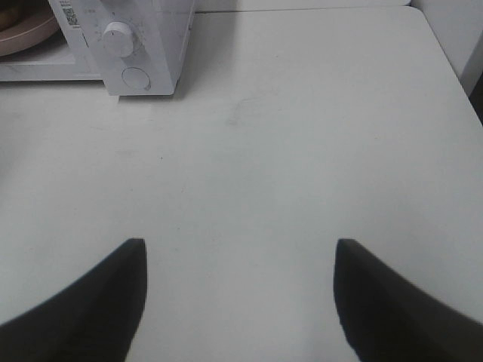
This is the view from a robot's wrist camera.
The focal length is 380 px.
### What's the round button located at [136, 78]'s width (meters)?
Width-wise, the round button located at [136, 78] comes in at 0.037m.

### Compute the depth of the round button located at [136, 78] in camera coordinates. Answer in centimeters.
The distance between the lens and the round button located at [136, 78] is 49.9cm.

